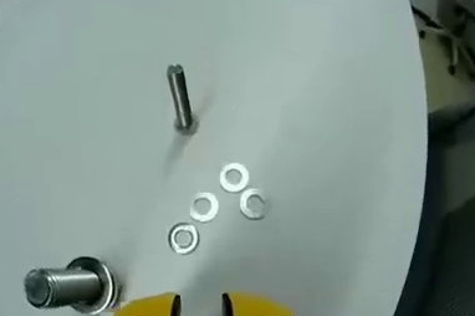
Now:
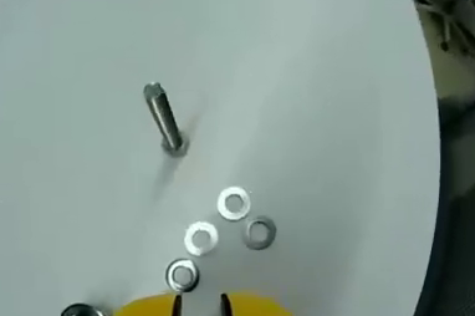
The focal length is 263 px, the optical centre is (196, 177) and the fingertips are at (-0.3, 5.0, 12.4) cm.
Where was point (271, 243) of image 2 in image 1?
[266, 215]
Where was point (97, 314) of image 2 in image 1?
[103, 268]
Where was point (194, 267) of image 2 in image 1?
[195, 232]
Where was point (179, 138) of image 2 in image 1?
[190, 118]
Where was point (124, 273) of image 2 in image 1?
[130, 233]
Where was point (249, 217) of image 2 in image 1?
[247, 190]
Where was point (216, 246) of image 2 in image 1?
[216, 215]
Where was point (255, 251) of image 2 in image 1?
[251, 221]
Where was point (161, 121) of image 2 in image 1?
[177, 97]
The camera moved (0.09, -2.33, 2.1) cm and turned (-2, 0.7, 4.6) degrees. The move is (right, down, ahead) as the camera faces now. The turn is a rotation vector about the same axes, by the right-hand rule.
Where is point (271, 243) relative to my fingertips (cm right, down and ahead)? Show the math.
Same point in image 1: (266, 215)
Lens distortion: small
With the camera's turn undone = (266, 215) rotated by (2, -0.7, -4.6) degrees = (265, 200)
Parallax in y = 200 - 243 = -43 px
Pixels from centre = 200 - 177 = 23 px
Depth = (focal length × move down - pixels from centre × move ahead) / parallax = (263 × (-2.33) - 23 × 2.1) / (-43) = (-612.79 - 48.3) / (-43) = -661.09 / (-43) = 15.4 cm
Right of the camera ≈ 4.6 cm
Down from the camera ≈ 4.0 cm
From the fingertips = (right, down, depth) - fingertips = (4.6, 4.0, 15.4) - (-0.3, 5.0, 12.4) = (4.9, -1.0, 3.0) cm
Between the fingers? no
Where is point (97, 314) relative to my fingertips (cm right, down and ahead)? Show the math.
Same point in image 1: (103, 268)
Lens distortion: too large to triangulate
Depth ≈ 13.0 cm
Right of the camera ≈ -5.7 cm
Down from the camera ≈ 7.9 cm
From the fingertips = (right, down, depth) - fingertips = (-5.7, 7.9, 13.0) - (-0.3, 5.0, 12.4) = (-5.4, 2.9, 0.6) cm
Between the fingers? no
